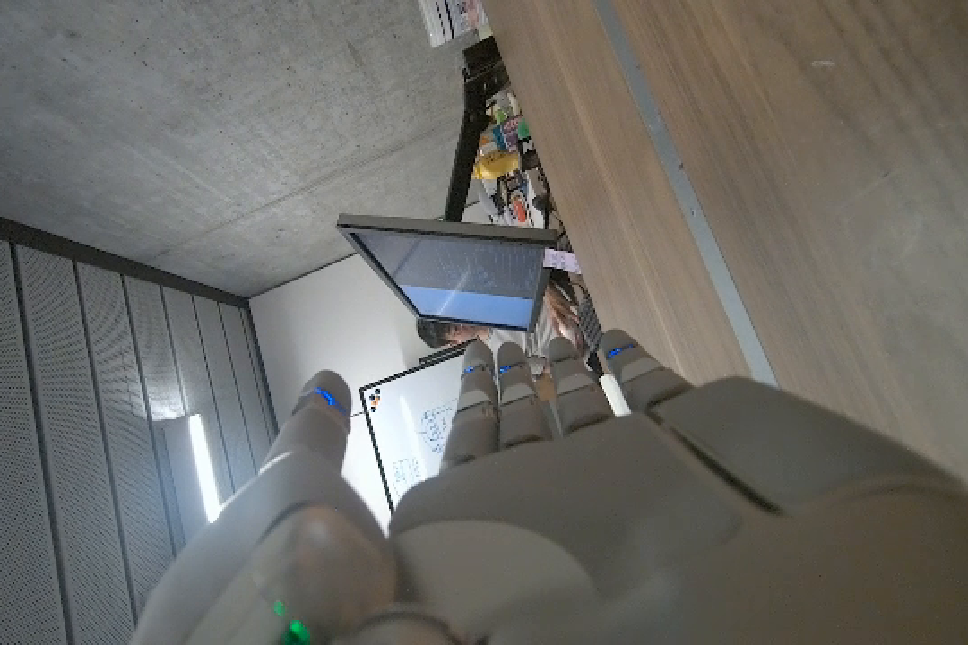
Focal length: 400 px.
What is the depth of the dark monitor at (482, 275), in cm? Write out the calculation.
Actual size ~ 35.9 cm
Opposite edges: (371, 265), (545, 281)
Size in pixels = sqrt((545 - 371)**2 + (281 - 265)**2) = 175 px
Distance = focal length * actual size / size in pixels = 400 * 35.9 / 175 = 82.1 cm
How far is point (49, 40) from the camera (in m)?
0.920
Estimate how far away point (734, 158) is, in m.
0.191
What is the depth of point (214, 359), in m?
2.167
